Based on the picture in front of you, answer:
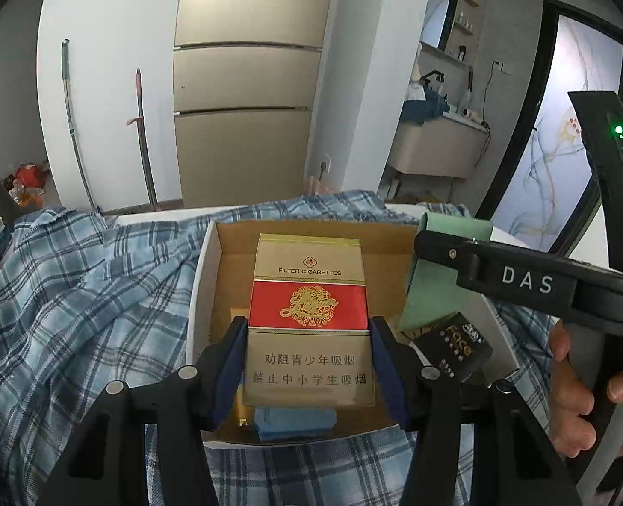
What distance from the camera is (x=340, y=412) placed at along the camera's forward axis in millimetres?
157

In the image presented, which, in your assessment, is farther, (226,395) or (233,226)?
(233,226)

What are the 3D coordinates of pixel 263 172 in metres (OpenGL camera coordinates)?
(-0.198, 0.333, -1.035)

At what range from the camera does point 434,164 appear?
4.642ft

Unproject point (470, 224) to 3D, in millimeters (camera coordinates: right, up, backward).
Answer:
(115, 21, -164)

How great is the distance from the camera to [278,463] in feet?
0.41

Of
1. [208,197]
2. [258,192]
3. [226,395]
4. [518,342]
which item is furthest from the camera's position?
[258,192]

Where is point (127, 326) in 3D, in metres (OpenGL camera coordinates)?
(-0.151, -0.060, -0.170)

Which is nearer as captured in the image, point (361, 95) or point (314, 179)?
point (361, 95)

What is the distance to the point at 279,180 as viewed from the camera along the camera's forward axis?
1.09 metres

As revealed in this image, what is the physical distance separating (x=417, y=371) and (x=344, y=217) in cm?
26.2

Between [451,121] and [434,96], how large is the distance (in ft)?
0.65

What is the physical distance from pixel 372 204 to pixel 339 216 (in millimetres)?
84

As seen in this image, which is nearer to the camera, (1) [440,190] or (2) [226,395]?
(2) [226,395]

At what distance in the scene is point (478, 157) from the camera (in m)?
1.47

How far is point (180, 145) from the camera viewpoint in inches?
32.62

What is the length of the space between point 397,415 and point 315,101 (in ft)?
5.31

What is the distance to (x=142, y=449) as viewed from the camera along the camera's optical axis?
0.05 metres

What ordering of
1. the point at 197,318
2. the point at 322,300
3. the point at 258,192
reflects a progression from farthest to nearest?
the point at 258,192 > the point at 197,318 > the point at 322,300

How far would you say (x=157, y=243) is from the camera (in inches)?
9.60

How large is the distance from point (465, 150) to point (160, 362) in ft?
5.96

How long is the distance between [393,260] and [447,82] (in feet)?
6.51

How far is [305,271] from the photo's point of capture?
0.422ft
